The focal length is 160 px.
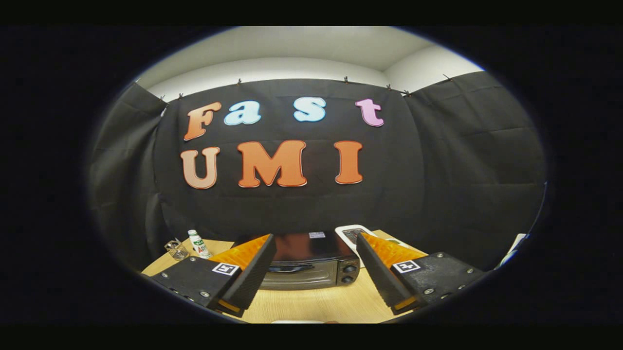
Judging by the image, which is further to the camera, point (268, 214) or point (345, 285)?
point (268, 214)

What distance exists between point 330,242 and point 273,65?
160.8 centimetres

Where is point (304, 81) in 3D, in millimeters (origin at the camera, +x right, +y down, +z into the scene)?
(-74, -806, 904)

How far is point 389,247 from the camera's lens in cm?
10.8

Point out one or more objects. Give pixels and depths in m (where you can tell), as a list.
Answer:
- green label [199,243]: 0.494 m
- clear glass [177,249]
- wooden table [311,304]
- dark toaster oven [311,262]: 0.389 m

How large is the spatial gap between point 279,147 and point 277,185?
25.3 centimetres

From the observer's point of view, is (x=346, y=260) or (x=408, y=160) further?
(x=408, y=160)

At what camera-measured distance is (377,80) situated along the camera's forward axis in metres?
1.160

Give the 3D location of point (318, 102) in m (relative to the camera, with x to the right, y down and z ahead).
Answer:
(0.020, -0.582, 0.910)

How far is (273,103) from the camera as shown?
0.881m

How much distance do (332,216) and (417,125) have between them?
1026mm

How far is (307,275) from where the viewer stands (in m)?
0.397

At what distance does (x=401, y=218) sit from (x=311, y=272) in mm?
833

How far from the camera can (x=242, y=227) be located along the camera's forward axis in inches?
34.43

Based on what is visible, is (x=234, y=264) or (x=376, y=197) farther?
(x=376, y=197)

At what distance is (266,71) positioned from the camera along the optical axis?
1025 mm

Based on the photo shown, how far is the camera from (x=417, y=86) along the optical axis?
0.934 metres

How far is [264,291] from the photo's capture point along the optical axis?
1.252 ft
